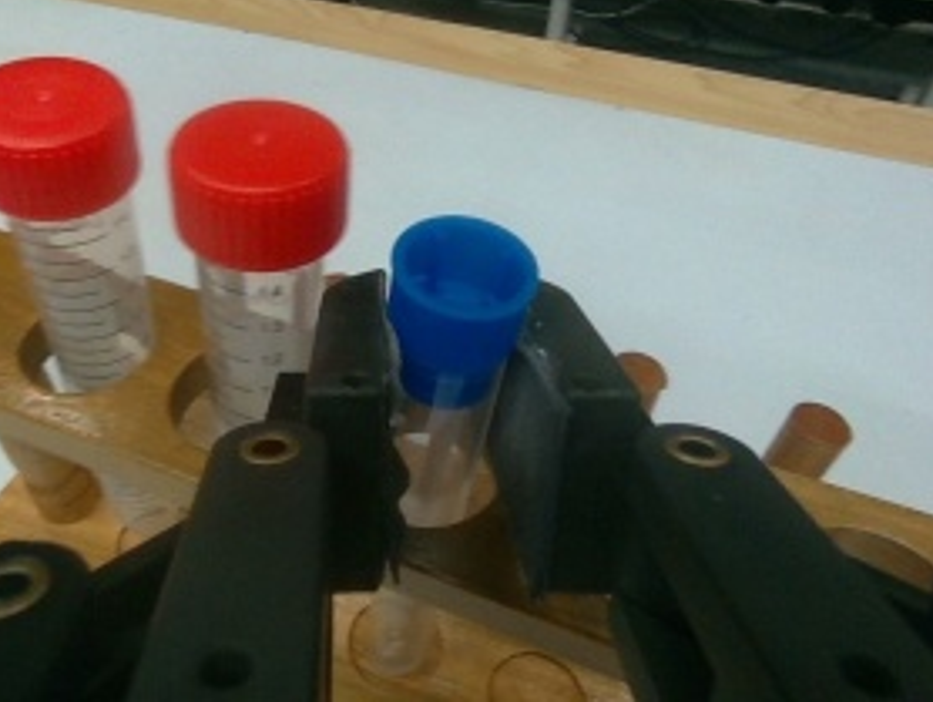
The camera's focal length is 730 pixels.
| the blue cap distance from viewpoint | 79 mm |
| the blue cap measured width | 14 mm |
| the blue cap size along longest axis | 20 mm |
